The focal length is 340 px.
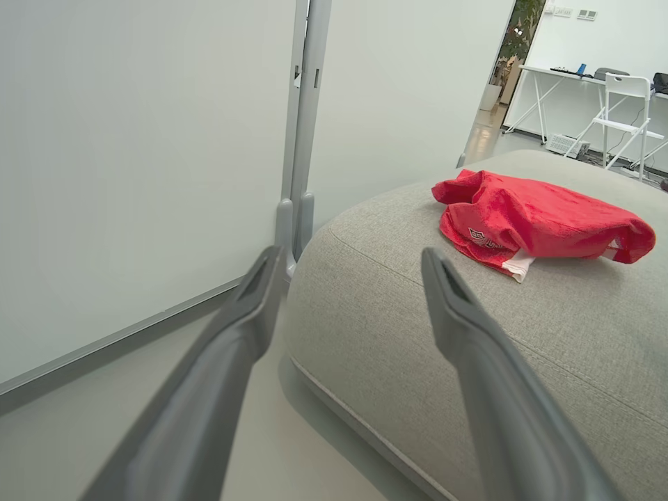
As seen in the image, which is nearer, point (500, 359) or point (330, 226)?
point (500, 359)

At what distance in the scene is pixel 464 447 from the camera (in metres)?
0.352

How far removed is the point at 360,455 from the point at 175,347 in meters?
0.378

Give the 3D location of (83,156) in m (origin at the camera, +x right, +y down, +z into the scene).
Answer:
(-0.310, -0.116, 0.414)

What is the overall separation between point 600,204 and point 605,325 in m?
0.160

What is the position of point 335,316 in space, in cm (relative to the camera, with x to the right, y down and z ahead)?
(0.2, 8.4, 43.1)

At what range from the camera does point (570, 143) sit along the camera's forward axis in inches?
125.06

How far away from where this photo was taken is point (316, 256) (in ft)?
1.513

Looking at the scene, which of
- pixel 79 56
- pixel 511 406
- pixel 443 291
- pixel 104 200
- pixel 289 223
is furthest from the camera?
pixel 289 223

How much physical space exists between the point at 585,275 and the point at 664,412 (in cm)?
15.7

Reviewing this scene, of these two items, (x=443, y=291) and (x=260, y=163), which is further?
(x=260, y=163)

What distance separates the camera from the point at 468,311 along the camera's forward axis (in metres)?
0.081

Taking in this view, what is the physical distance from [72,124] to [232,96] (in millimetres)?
224

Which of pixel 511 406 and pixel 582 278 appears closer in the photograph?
pixel 511 406

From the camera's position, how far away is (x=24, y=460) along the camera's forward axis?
0.445 m

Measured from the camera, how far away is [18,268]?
41.3 centimetres

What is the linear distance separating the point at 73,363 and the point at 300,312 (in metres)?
0.423

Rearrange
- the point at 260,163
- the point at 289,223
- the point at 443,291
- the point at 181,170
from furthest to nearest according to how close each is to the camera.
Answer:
the point at 289,223 → the point at 260,163 → the point at 181,170 → the point at 443,291

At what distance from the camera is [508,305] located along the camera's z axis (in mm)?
343

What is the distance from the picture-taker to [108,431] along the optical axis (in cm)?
49.8

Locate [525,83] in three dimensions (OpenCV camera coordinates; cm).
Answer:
(211.8, -184.7, 357.5)

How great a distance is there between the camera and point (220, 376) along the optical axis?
2.60 inches

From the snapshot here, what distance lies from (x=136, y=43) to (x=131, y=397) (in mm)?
517
